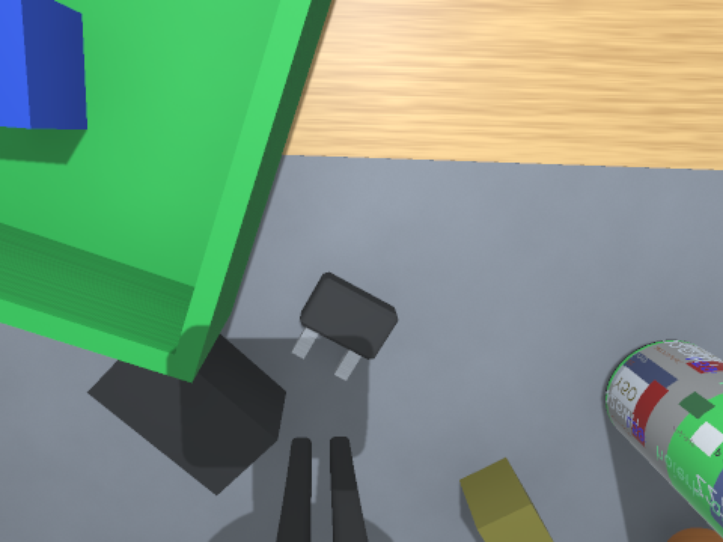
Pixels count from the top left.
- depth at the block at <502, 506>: 0.232m
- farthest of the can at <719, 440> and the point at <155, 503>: the point at <155, 503>
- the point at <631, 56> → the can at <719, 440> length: 0.149m
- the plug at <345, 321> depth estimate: 0.219m
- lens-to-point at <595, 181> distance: 0.224m
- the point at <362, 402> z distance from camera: 0.246m
